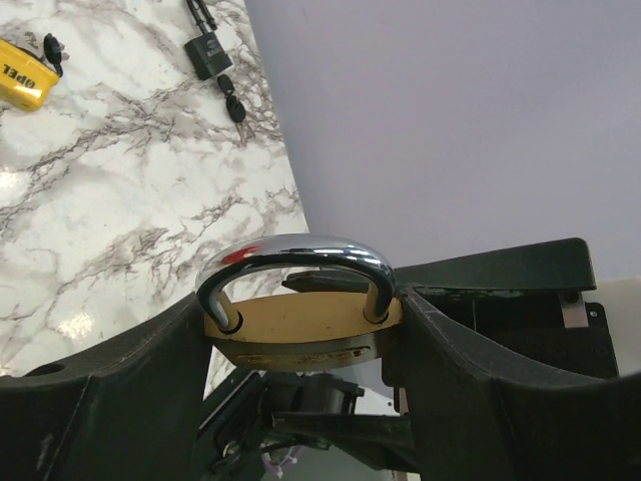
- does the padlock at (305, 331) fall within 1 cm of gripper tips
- No
